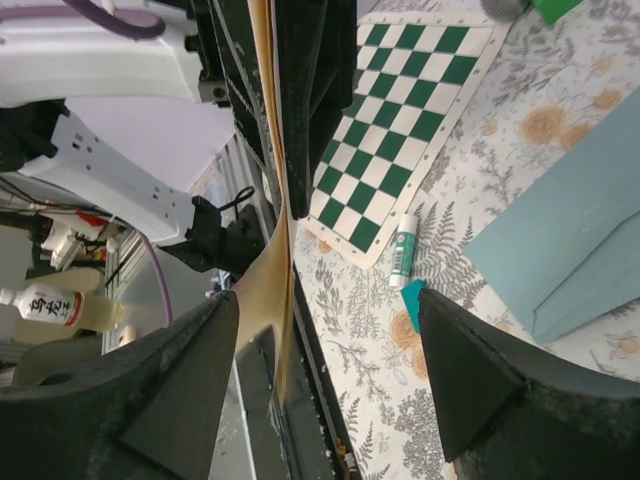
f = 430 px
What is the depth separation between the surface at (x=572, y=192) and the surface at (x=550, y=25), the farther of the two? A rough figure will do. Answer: 7cm
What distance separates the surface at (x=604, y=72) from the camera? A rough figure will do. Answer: 38cm
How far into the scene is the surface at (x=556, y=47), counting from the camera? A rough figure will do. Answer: 42cm
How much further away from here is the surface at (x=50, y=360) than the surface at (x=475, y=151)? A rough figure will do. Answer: 108cm
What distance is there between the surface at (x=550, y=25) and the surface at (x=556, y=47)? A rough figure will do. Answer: 3cm
